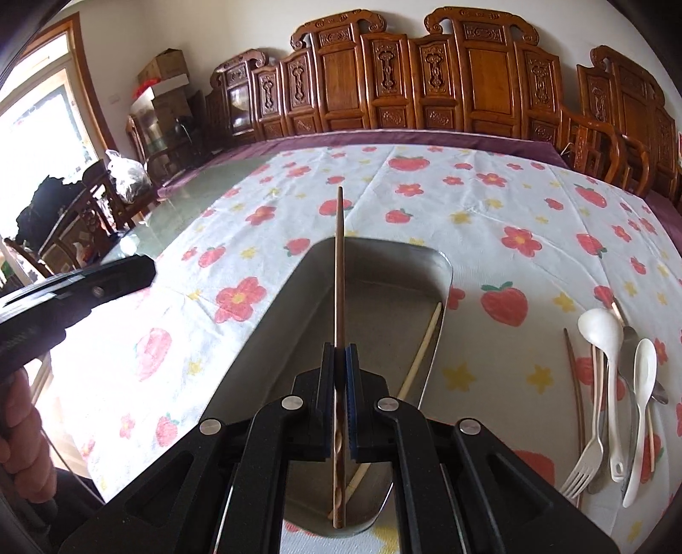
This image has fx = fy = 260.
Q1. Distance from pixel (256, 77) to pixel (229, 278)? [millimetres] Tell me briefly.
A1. The estimated distance from pixel (256, 77) to pixel (229, 278) is 1517 mm.

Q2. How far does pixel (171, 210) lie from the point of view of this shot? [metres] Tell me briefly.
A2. Relative to the camera, pixel (171, 210) sits at a depth of 0.587 m.

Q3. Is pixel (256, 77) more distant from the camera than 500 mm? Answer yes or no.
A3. Yes.

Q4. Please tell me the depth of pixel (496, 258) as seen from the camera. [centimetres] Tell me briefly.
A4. The camera sees pixel (496, 258) at a depth of 24.8 cm.

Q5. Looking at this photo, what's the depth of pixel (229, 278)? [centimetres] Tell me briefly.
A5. Seen from the camera, pixel (229, 278) lies at a depth of 31.3 cm.

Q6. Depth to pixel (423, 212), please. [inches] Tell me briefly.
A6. The range from the camera to pixel (423, 212) is 12.8 in.

